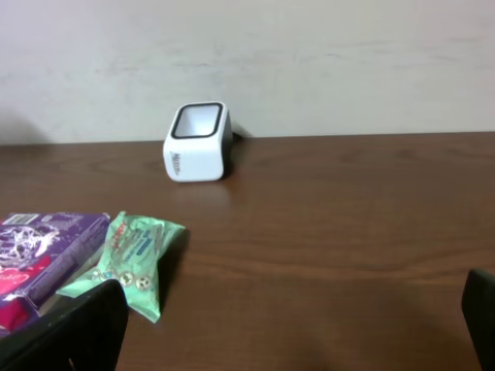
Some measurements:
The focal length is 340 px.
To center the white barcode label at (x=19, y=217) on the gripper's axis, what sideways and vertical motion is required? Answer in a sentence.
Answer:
It's 28.7 cm to the left and 10.7 cm down.
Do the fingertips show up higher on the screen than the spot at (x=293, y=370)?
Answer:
Yes.
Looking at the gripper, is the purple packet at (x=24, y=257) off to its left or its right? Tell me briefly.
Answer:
Left, that's it.
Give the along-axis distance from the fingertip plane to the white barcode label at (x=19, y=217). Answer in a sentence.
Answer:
It's 23.1 cm.
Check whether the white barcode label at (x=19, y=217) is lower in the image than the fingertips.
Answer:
No.
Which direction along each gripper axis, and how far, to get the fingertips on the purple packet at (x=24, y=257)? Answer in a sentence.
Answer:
Using the gripper's own axes, the move from the fingertips to the purple packet at (x=24, y=257) is 23.6 cm to the left, 11.1 cm down and 16.8 cm forward.
